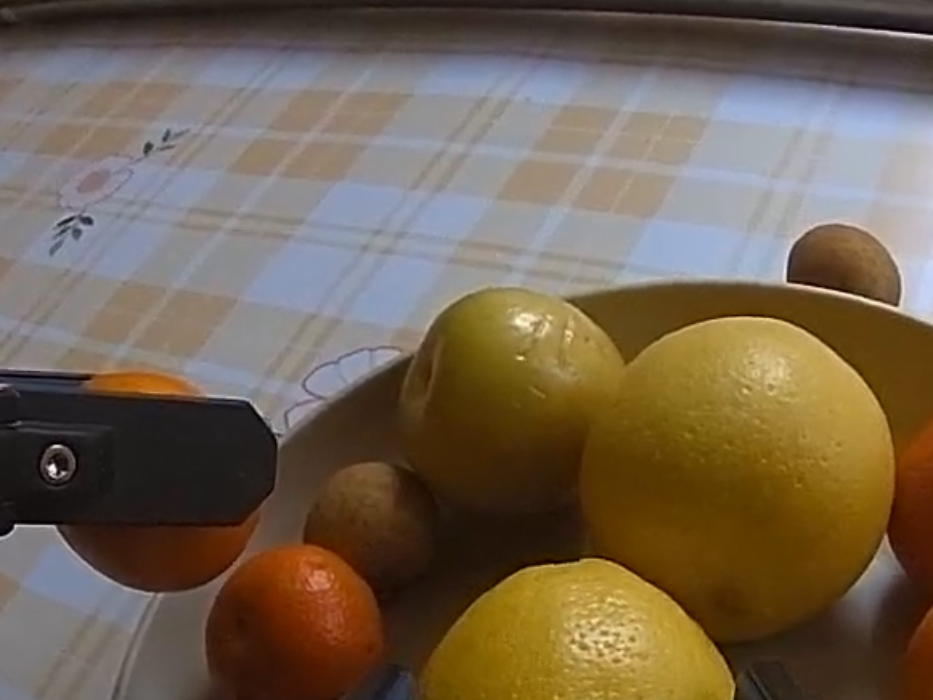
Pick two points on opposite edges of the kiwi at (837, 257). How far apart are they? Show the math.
Real span ≈ 2.6 cm
Edge pixels: (792, 247), (899, 271)
Span in the image = sqrt((899 - 792)^2 + (271 - 247)^2) = 110 px
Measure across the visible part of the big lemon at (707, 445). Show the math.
Real span ≈ 5.4 cm
Edge pixels: (621, 381), (867, 564)
Span in the image = sqrt((867 - 621)^2 + (564 - 381)^2) = 307 px
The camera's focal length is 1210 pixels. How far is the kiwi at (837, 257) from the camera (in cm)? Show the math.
Depth = focal length * real span / span in the image = 1210 * 2.6 / 110 = 28.6 cm
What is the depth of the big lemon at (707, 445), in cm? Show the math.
Depth = focal length * real span / span in the image = 1210 * 5.4 / 307 = 21.3 cm
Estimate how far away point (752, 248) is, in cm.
31.2
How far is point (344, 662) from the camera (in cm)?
21.5
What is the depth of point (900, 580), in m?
0.226
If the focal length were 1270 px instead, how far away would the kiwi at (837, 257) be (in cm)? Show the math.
Depth = focal length * real span / span in the image = 1270 * 2.6 / 110 = 30.0 cm
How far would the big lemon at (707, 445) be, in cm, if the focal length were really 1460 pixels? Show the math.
Depth = focal length * real span / span in the image = 1460 * 5.4 / 307 = 25.7 cm
